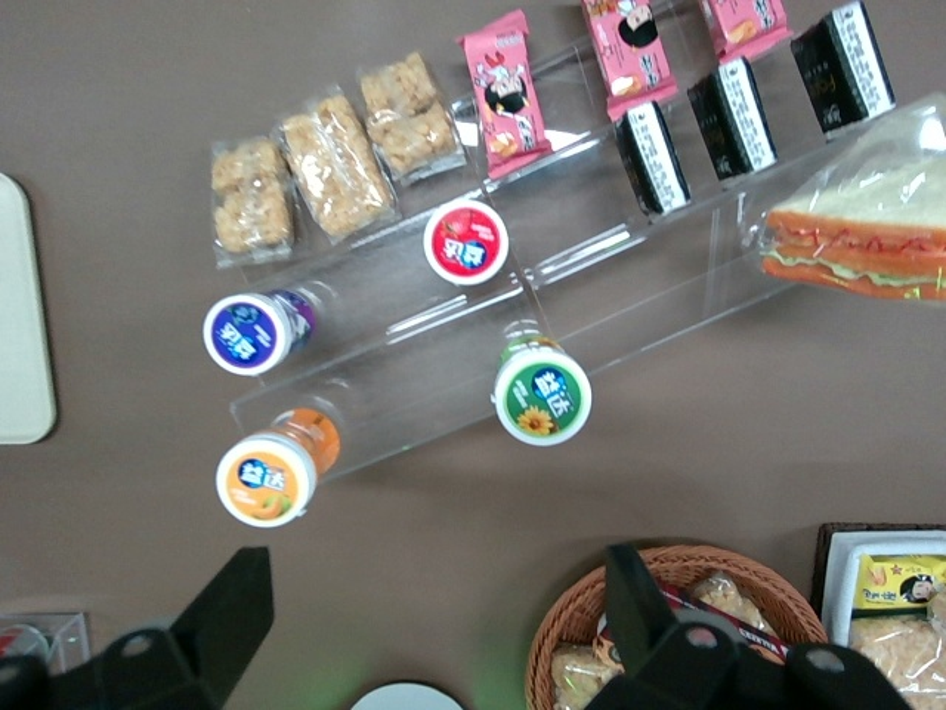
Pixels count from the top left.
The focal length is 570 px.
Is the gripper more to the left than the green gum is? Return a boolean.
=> True
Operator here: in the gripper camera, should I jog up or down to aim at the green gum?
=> Aiming the end effector at the green gum requires, in the camera image, a move up.
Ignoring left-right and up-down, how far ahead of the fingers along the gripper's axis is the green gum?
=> Measured along the approach axis, the fingertips are short of the green gum by 6.7 in.
